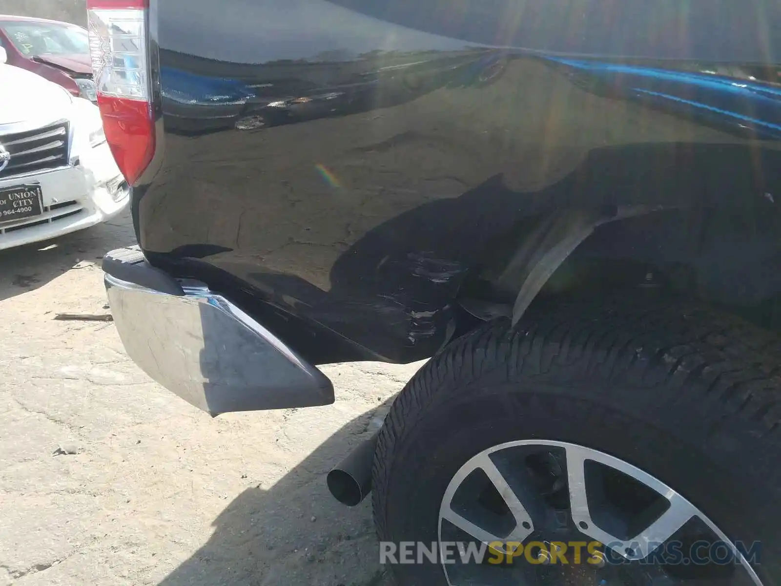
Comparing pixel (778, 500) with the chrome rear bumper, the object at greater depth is the chrome rear bumper.
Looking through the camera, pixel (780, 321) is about one hundred thirty centimetres away.
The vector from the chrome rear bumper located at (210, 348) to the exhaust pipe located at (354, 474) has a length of thirty-six centimetres.
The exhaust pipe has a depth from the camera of one hundred fifty-five centimetres.
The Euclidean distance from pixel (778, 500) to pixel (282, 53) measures ninety-one centimetres.
